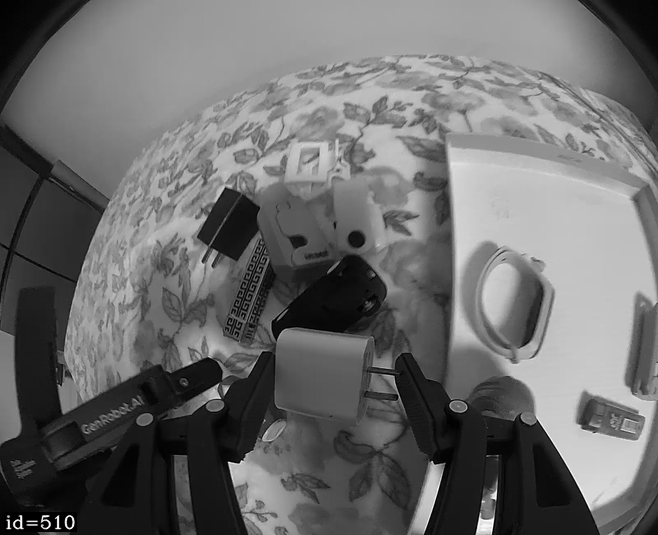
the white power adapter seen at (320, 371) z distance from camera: 0.101 m.
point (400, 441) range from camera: 0.127 m.
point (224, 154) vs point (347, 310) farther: Point (224, 154).
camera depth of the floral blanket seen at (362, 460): 0.130 m.
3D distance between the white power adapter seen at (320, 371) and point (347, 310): 0.046 m.
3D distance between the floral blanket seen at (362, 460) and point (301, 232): 0.153 m.
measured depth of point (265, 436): 0.136 m.
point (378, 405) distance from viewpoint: 0.138 m.
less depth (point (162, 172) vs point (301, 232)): Point (301, 232).
